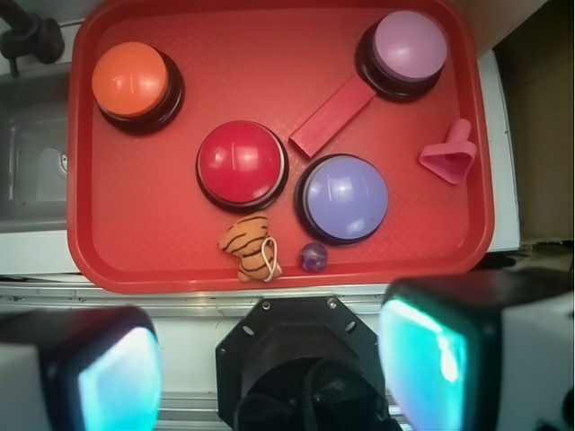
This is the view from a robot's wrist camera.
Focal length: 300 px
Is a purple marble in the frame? Yes.
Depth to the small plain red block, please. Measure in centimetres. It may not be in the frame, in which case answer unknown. 28.3 centimeters.
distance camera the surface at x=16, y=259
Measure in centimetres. 29.0 centimeters.
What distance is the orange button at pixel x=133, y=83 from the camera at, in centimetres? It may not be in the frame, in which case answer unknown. 26.3 centimeters.
